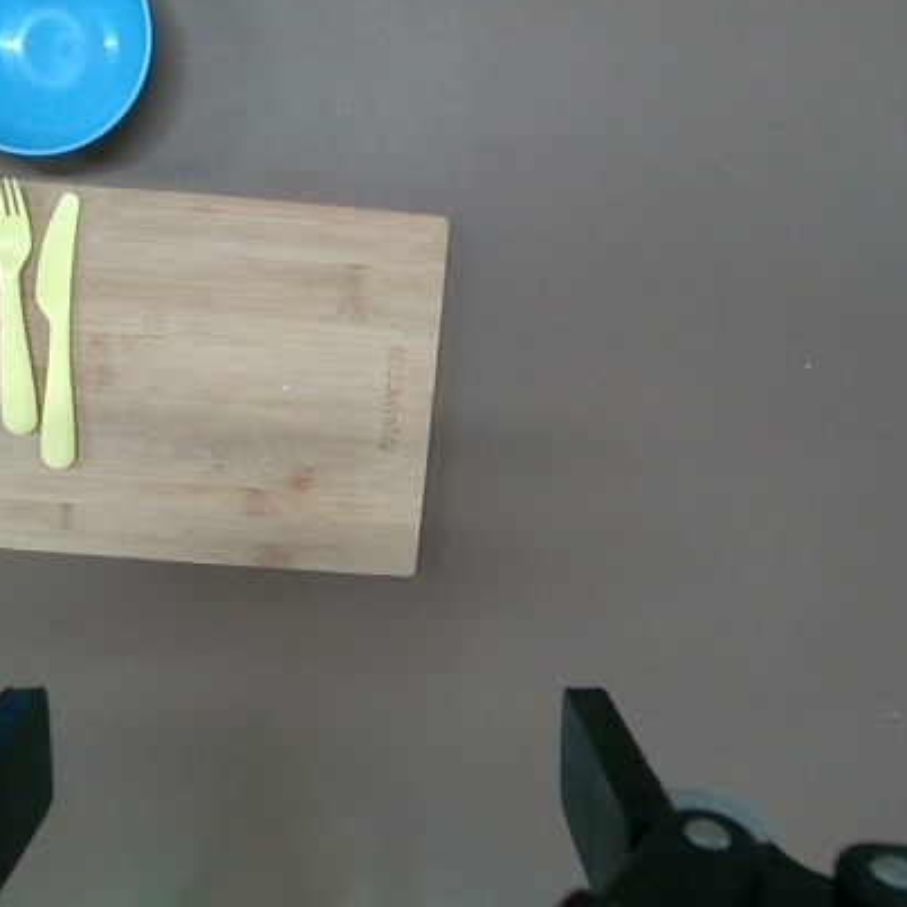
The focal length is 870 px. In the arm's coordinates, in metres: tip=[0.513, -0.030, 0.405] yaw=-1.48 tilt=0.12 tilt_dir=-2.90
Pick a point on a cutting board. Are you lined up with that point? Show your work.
Cutting board: pixel (257, 340)
Going straight down, the gripper lands at: (333, 348)
Error right in the picture ≈ -0.049 m
Error up in the picture ≈ 0.006 m
Picture right, in the arm's axes = (cos(yaw), sin(yaw)) = (cos(-1.48), sin(-1.48)) = (0.091, -0.996)
Picture up, in the arm's axes = (-sin(yaw), cos(yaw)) = (0.996, 0.091)
Move = error right × picture right + error up × picture up = -0.049 × (0.091, -0.996) + 0.006 × (0.996, 0.091) = (0.002, 0.049) m
New position = tip + move = (0.513, -0.030) + (0.002, 0.049) = (0.515, 0.019) m
Length of the move = √(0.002² + 0.049²) = 0.049 m
Lined up (within 0.02 m)? 0.049 ≥ 0.02, so no
